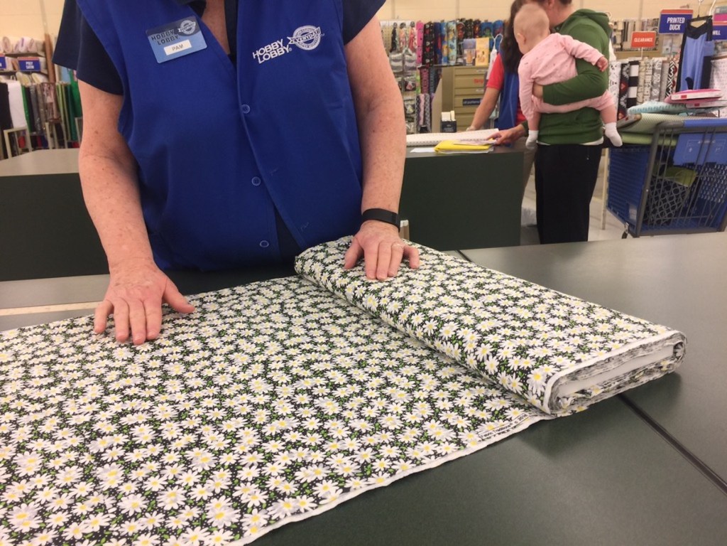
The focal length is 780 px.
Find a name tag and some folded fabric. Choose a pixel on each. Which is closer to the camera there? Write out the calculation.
Name tag: at (176, 39), depth ≈ 109.2 cm
Folded fabric: at (508, 327), depth ≈ 96.1 cm
Comparison: 96.1 < 109.2
Answer: folded fabric
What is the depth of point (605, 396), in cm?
93.3
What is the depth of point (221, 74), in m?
1.11
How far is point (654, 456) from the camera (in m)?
0.88
